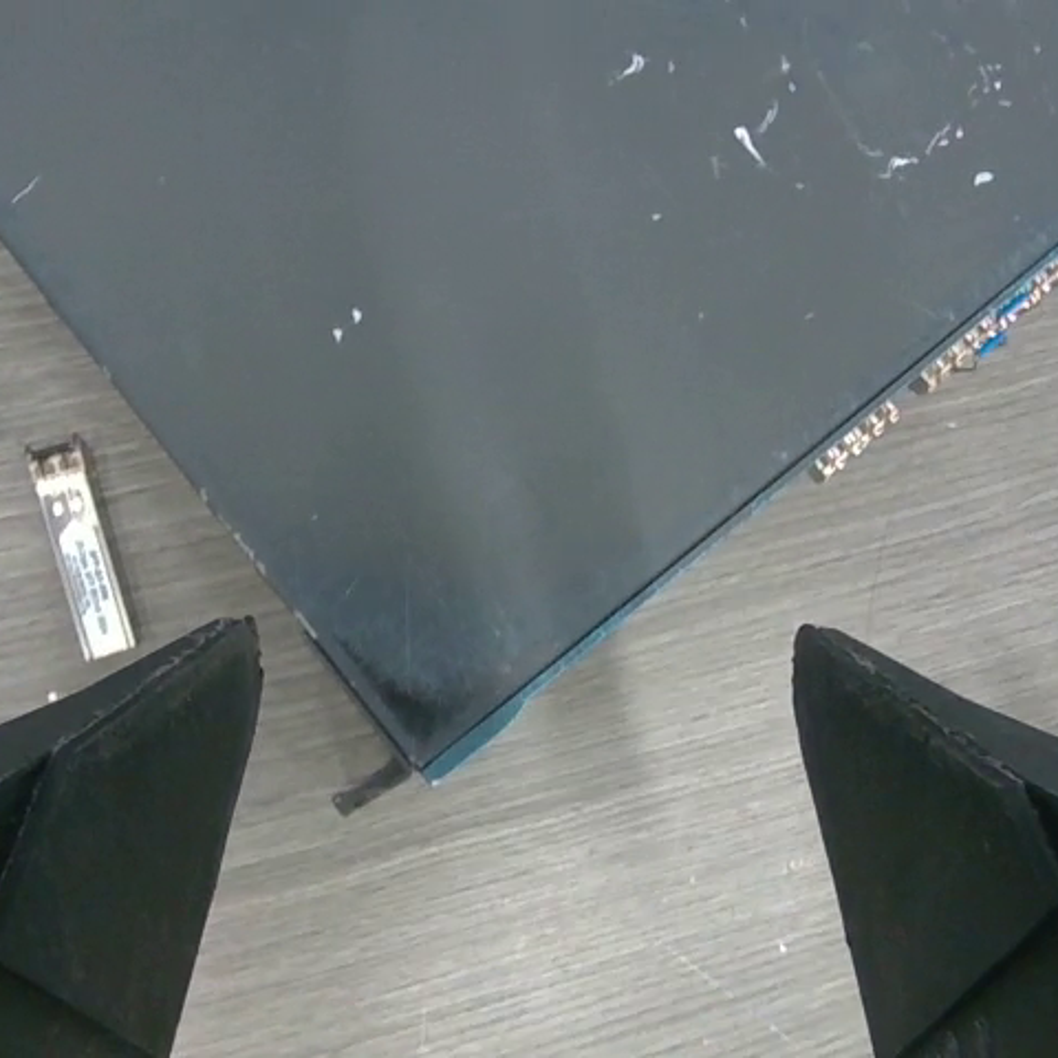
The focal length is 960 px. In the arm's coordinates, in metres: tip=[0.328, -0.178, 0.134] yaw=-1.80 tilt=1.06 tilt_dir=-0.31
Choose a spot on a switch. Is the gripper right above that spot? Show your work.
Switch: pixel (532, 331)
Where the gripper would land: (485, 670)
Gap right in the image ≈ 0.010 m
Gap up in the image ≈ 0.082 m
Image right, in the arm's axes = (cos(yaw), sin(yaw)) = (cos(-1.80), sin(-1.80)) = (-0.227, -0.974)
Image up, in the arm's axes = (-sin(yaw), cos(yaw)) = (0.974, -0.227)
Move = gap right * image right + gap up * image up = 0.010 * (-0.227, -0.974) + 0.082 * (0.974, -0.227) = (0.078, -0.028) m
Target = tip + move = (0.328, -0.178) + (0.078, -0.028) = (0.406, -0.206) m
Distance to move = sqrt(0.078^2 + (-0.028)^2) = 0.083 m
Lined up (within 0.02 m)? 0.083 >= 0.02, so no
